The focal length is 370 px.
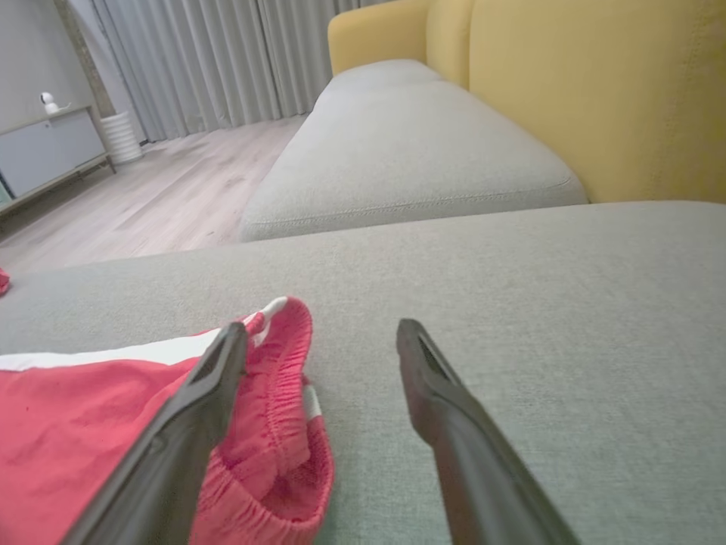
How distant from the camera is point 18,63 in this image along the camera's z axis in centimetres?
228.0

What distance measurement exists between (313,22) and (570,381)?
3.752 meters

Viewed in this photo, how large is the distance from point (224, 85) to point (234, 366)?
4.023 metres

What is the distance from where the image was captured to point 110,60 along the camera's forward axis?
129.21 inches

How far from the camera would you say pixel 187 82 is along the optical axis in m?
3.453

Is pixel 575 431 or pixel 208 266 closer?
pixel 575 431

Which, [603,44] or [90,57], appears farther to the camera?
[90,57]

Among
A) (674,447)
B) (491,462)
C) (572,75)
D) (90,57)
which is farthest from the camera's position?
(90,57)

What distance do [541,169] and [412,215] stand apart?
20.4 cm

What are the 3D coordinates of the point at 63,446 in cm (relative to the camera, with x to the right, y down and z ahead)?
(-16.5, 9.6, 17.8)

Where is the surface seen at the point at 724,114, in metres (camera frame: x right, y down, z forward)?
(0.403, -0.176, 0.457)

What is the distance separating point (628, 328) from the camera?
24.8 centimetres

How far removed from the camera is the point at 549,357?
9.12 inches

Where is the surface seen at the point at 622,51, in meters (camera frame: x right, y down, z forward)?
(0.335, -0.287, 0.532)

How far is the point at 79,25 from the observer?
286.5 centimetres

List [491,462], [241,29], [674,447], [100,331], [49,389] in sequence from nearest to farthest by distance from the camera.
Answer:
1. [491,462]
2. [674,447]
3. [49,389]
4. [100,331]
5. [241,29]

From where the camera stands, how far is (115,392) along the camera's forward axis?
20.2cm

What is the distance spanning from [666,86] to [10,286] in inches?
33.43

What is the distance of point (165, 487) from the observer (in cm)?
5.6

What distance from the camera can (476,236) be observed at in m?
0.378

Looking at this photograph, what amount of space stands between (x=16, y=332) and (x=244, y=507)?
13.98 inches

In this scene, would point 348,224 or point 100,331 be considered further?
point 348,224

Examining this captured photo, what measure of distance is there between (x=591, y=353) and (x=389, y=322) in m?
0.123
